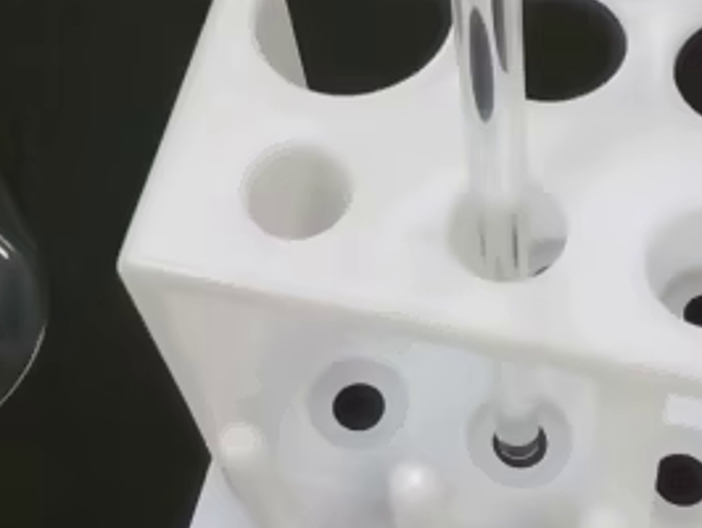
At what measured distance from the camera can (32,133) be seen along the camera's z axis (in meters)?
0.35

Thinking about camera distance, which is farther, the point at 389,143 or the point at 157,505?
the point at 157,505

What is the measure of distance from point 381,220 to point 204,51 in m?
0.04

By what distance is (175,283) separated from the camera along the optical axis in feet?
0.77

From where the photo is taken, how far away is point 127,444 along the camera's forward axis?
0.32 m

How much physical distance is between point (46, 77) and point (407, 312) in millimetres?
165

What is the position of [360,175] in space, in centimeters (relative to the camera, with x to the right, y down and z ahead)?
(0.1, -1.3, 23.6)

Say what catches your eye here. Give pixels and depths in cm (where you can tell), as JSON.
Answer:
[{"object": "rod", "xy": [489, 72]}, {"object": "rack", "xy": [629, 283], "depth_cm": 22.3}]

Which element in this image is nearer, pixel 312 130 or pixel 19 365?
pixel 312 130

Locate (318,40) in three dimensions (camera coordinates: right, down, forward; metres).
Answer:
(-0.007, -0.050, 0.357)

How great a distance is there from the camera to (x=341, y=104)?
0.24 m

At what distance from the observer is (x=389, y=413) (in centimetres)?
31.2

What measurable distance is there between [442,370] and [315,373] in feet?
0.08

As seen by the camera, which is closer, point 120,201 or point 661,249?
point 661,249

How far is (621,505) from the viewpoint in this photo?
25.6cm

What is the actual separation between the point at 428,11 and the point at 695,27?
0.400ft

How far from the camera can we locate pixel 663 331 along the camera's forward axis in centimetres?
21.8

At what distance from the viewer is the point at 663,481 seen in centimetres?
30.3
